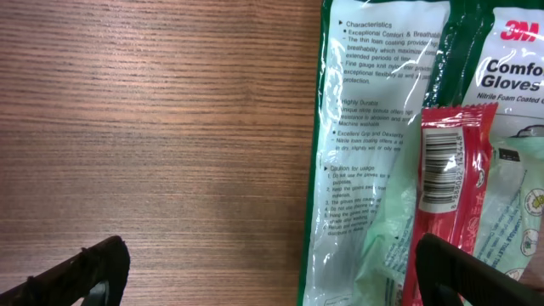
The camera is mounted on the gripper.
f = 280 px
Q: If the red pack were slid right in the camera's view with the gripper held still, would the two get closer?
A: no
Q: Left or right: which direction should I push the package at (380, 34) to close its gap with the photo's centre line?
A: left
